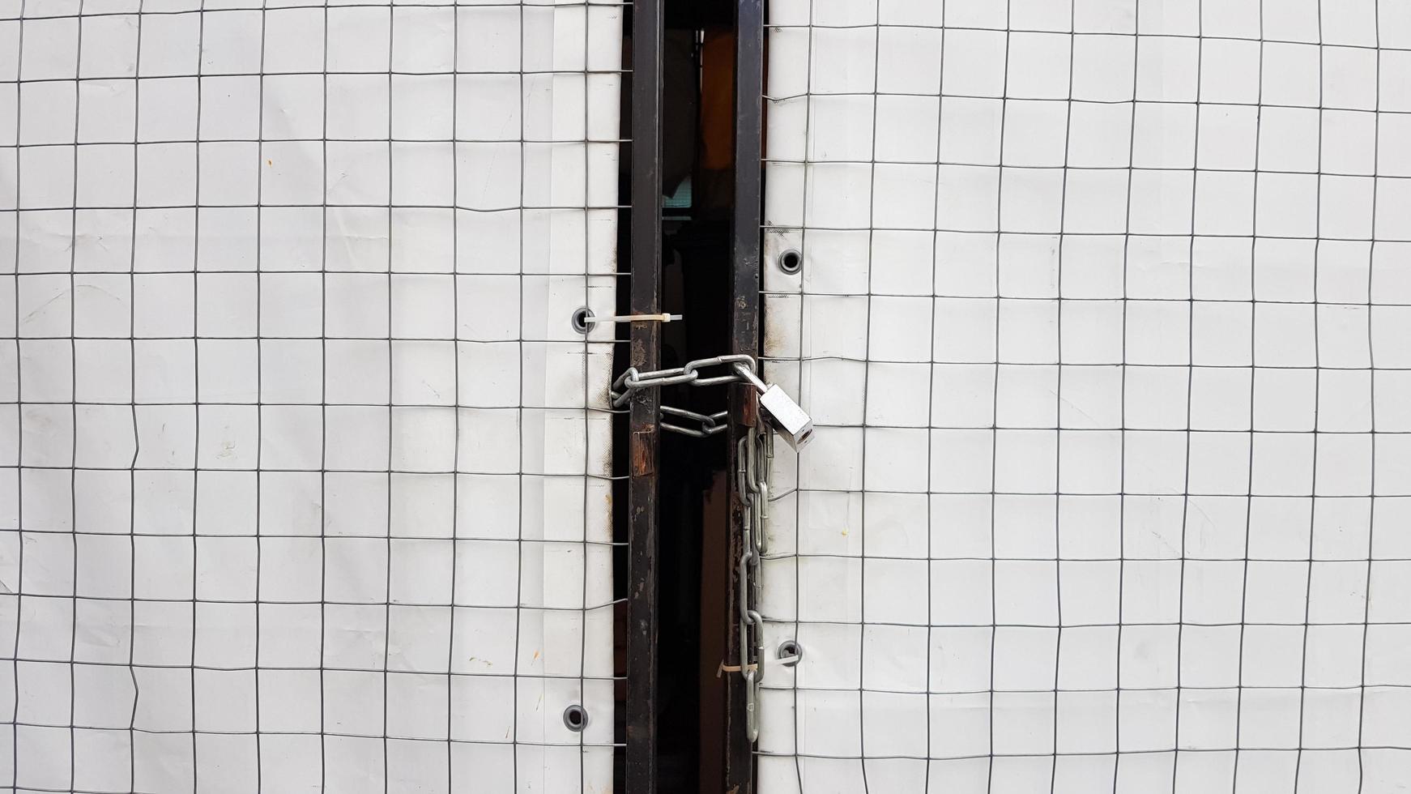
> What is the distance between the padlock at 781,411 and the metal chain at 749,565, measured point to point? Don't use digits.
One hundred forty-two millimetres.
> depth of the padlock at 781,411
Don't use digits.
Six hundred thirty-eight millimetres.
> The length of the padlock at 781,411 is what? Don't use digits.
Seventy-nine millimetres.
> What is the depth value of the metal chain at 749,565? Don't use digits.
Six hundred ninety millimetres.
